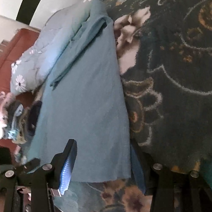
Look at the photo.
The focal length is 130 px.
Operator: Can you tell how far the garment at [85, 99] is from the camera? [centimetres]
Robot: 21.7 cm.
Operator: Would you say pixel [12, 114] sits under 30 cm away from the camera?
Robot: No.
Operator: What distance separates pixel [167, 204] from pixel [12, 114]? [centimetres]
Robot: 74.2 cm.
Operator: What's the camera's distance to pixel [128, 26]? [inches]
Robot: 7.4 in.
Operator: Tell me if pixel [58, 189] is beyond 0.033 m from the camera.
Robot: Yes.
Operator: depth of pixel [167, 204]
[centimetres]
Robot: 4.5 cm.
